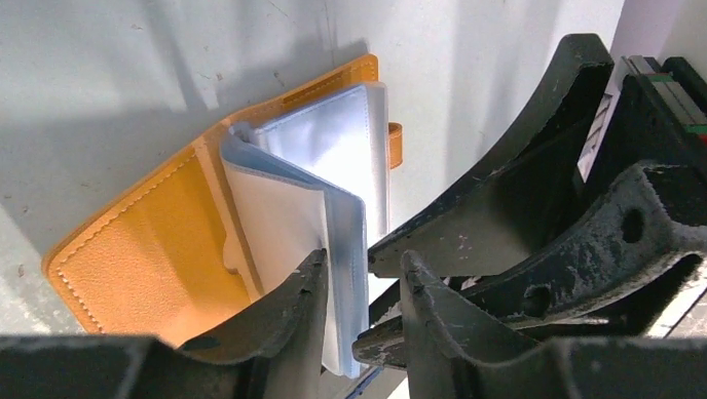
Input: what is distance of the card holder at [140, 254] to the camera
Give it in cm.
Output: 16.2
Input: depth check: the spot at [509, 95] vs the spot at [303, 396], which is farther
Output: spot at [509, 95]
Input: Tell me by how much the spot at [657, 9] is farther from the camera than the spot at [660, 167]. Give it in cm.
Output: 40.0
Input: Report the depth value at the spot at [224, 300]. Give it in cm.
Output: 20.0
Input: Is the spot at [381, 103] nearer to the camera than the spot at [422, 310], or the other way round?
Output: spot at [422, 310]
